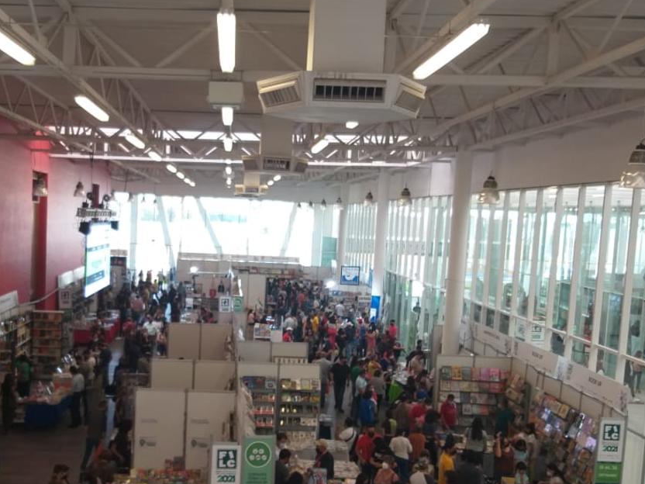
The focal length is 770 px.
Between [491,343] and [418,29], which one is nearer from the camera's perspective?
[418,29]

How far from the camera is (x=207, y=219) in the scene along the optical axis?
1606 inches

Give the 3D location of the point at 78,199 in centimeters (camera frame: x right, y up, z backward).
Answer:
(-837, 145, -2616)

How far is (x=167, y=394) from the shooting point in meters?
10.2

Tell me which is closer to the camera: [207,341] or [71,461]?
[71,461]

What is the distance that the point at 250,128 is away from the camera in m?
19.4

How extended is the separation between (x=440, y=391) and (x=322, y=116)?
9513 mm

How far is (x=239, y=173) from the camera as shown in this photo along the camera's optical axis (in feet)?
101

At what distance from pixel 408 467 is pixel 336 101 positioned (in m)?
6.59

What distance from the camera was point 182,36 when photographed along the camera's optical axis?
10.4m

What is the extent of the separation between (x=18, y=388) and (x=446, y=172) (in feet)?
40.3

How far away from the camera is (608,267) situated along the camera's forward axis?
41.1ft

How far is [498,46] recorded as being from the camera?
10150 mm

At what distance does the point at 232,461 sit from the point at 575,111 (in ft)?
28.0

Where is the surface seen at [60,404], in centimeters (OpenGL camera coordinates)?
(-490, -303, -1399)

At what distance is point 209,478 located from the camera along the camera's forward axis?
7948 mm

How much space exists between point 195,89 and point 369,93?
948 cm

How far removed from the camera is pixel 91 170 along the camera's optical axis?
84.5 ft

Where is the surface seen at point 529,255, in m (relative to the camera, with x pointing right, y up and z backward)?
(4.13, -0.29, -15.77)

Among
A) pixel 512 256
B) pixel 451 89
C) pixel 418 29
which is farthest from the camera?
pixel 512 256

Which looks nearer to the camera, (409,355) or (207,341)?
(207,341)

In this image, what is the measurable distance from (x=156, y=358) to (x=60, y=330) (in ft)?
23.6

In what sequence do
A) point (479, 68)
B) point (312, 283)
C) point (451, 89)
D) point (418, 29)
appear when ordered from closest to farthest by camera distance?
point (418, 29) < point (479, 68) < point (451, 89) < point (312, 283)
